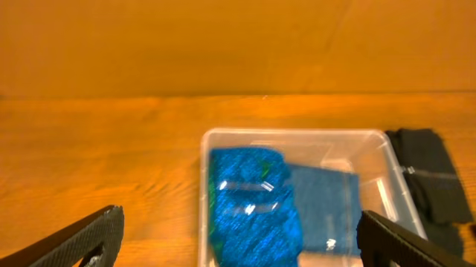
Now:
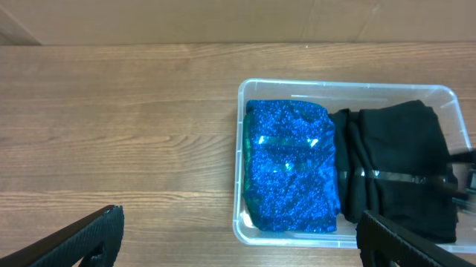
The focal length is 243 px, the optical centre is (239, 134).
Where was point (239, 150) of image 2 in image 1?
[202, 198]
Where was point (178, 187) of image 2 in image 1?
[143, 238]
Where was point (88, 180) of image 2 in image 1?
hidden
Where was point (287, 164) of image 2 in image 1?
[247, 206]
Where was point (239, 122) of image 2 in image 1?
[203, 170]
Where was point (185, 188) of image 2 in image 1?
[151, 239]
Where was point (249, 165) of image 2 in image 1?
[213, 210]
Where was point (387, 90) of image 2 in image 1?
[331, 136]
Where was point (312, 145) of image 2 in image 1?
[270, 187]
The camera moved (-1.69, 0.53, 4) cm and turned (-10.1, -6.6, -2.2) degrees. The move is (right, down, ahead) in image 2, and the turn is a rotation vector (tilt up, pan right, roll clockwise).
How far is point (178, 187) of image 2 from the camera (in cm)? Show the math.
Same point in image 1: (143, 238)
Lens distortion: small
With the camera's turn undone = (143, 238) rotated by (10.1, 6.6, 2.2) degrees = (176, 185)
Parallax in x = 176 - 178 = -2 px, too small to triangulate
Depth by eye ~ 50.7 cm
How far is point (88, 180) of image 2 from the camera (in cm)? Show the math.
Same point in image 1: hidden, so can't triangulate
Depth by eye ~ 51.0 cm
